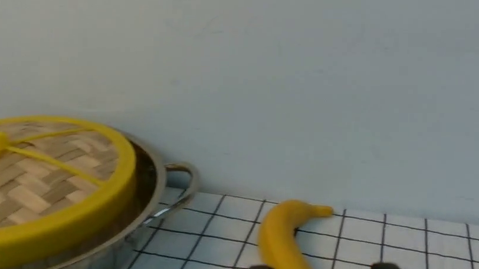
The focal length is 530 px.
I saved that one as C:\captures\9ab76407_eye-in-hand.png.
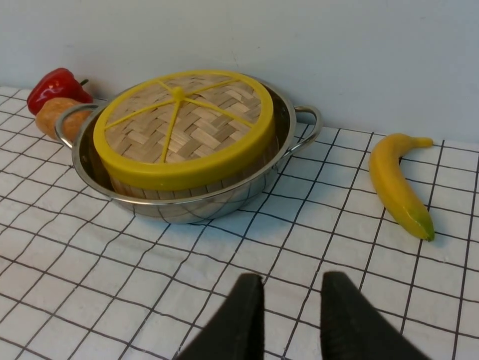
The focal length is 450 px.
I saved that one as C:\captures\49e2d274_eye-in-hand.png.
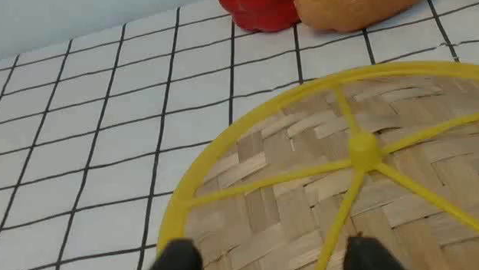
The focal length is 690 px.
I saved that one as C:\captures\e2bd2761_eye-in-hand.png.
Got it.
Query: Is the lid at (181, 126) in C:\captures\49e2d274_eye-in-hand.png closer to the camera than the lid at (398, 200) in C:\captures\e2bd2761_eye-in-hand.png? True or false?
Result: false
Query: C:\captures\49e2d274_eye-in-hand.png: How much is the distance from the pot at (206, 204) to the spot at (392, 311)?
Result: 22.7cm
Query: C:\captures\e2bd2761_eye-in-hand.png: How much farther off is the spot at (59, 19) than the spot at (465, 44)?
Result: 15.4cm
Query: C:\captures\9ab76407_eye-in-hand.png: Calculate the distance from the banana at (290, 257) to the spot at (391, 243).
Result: 13.7cm
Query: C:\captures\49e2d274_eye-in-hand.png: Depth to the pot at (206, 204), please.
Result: 51.5cm
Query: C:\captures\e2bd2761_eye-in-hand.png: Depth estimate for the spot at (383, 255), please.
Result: 10.8cm
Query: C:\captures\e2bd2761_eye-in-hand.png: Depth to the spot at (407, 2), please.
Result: 45.8cm
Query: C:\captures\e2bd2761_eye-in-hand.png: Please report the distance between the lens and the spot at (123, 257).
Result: 36.9cm
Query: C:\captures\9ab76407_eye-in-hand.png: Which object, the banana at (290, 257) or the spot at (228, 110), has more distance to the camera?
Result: the spot at (228, 110)
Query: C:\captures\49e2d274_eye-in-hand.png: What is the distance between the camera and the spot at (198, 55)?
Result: 67.6cm
